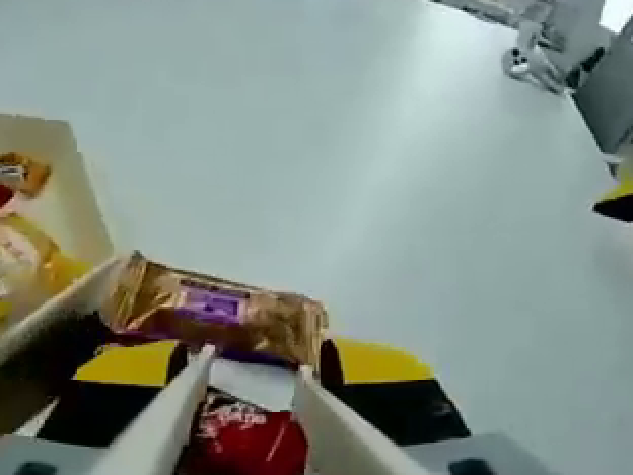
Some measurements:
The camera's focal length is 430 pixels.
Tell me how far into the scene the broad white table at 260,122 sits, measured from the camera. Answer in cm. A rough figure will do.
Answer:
about 32 centimeters
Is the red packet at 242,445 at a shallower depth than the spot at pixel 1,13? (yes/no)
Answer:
yes
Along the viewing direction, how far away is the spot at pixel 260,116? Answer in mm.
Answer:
about 327 millimeters
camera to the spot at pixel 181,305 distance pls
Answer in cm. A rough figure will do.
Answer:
about 15 centimeters
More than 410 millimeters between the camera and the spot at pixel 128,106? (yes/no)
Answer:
no
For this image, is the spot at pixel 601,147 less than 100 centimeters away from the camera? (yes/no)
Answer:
yes
